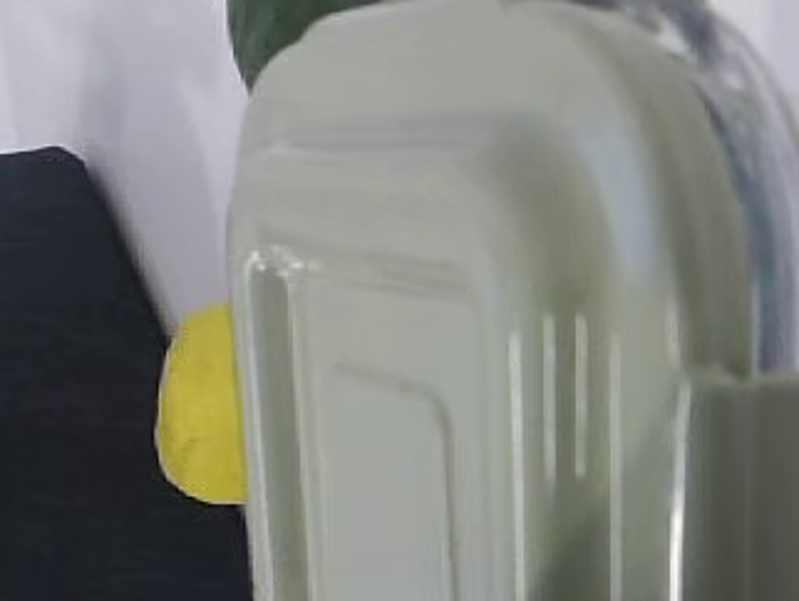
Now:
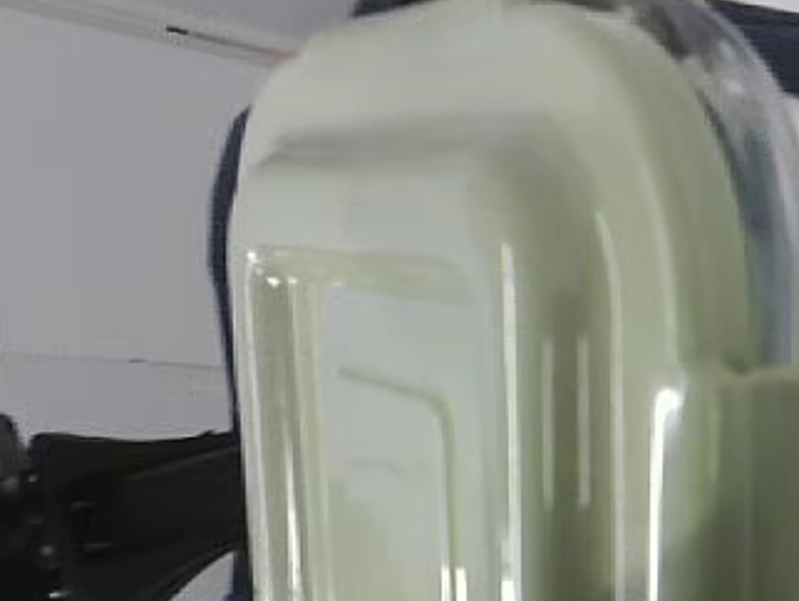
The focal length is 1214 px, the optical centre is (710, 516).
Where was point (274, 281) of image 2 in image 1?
moved
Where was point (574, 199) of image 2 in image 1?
moved
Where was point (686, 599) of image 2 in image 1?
moved
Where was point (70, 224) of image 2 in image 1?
out of view
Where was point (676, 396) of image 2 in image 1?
moved
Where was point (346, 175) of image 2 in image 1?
moved
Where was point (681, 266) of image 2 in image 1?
moved
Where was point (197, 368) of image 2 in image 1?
out of view
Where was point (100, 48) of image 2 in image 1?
out of view
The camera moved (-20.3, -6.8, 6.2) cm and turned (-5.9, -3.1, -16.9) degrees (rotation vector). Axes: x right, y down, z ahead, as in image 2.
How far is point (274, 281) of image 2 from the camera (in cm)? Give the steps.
Same point in image 1: it moved, so can't triangulate
Estimated depth ≈ 13.5 cm
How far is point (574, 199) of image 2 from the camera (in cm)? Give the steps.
Same point in image 1: it moved, so can't triangulate
Estimated depth ≈ 9.2 cm
